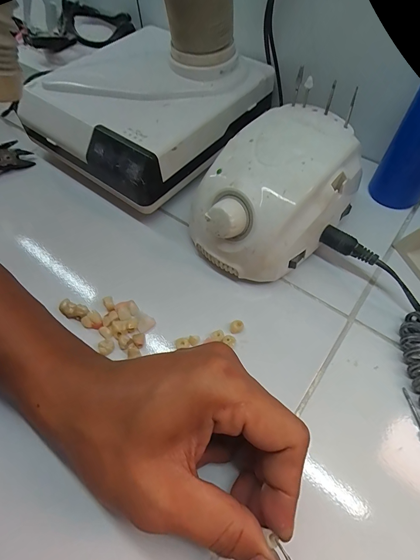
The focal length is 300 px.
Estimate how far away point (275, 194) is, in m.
0.21
